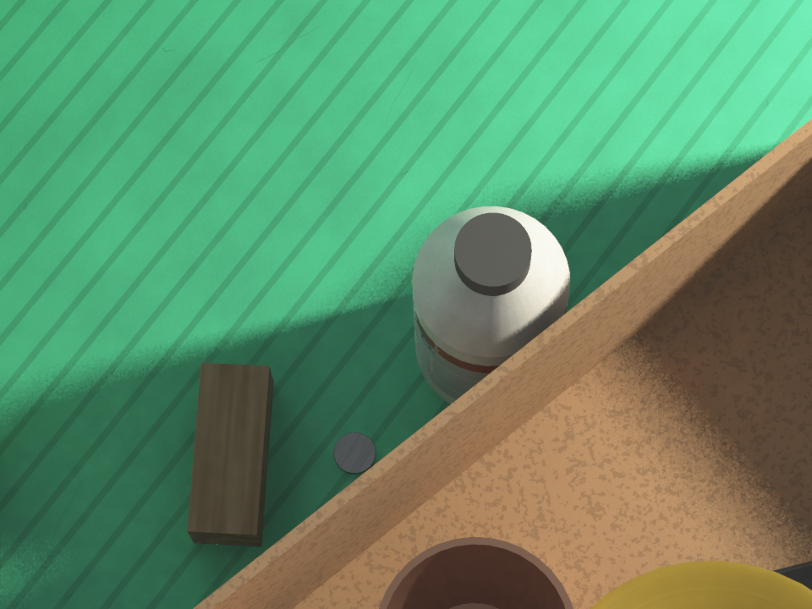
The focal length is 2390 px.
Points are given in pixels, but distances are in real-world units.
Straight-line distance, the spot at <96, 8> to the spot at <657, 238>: 11 inches.
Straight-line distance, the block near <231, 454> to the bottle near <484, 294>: 6 inches.
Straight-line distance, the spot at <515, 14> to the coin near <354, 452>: 9 inches.
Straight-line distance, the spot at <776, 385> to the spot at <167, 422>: 11 inches.
